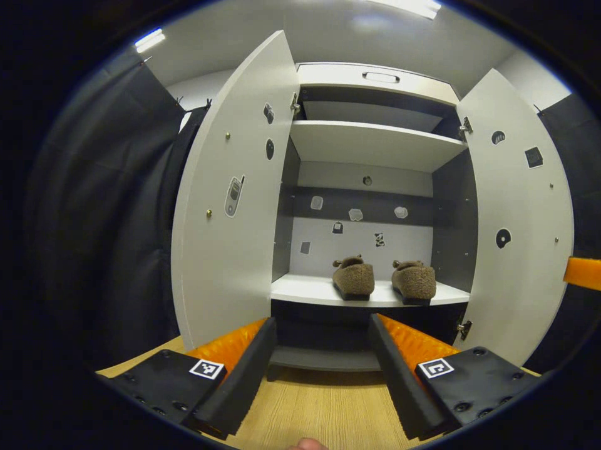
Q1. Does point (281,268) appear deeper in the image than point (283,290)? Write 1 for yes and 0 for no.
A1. 1

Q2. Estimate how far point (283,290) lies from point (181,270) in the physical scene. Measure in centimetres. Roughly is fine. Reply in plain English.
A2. Somewhere around 32 centimeters.

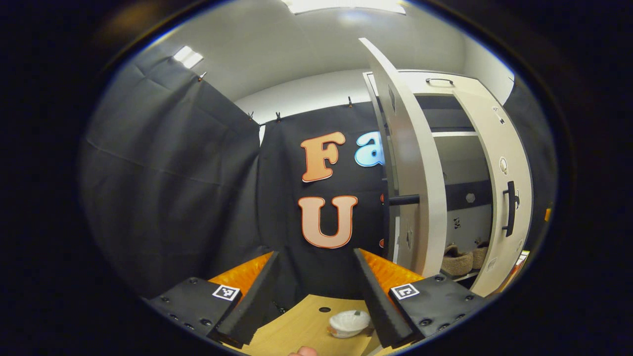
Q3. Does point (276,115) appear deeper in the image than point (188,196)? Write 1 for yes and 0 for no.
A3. 1

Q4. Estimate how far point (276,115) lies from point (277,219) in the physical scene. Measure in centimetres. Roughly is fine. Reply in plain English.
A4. Somewhere around 87 centimeters.

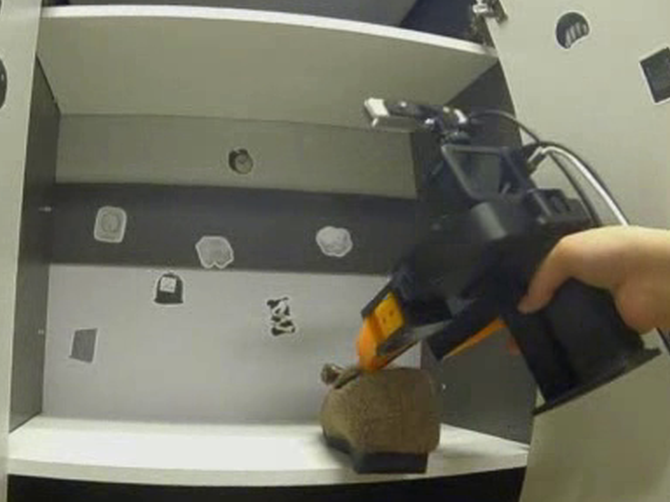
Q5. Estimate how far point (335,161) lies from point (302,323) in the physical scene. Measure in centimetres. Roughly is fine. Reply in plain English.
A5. Somewhere around 26 centimeters.

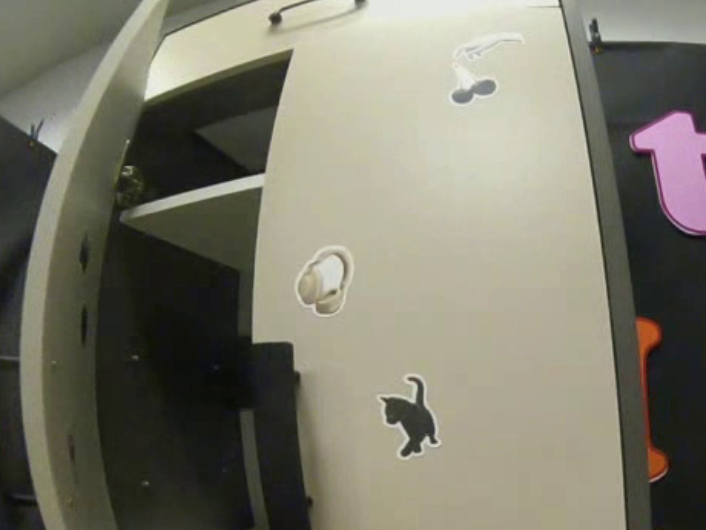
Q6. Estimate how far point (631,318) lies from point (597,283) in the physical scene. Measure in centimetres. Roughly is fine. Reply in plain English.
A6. Somewhere around 4 centimeters.

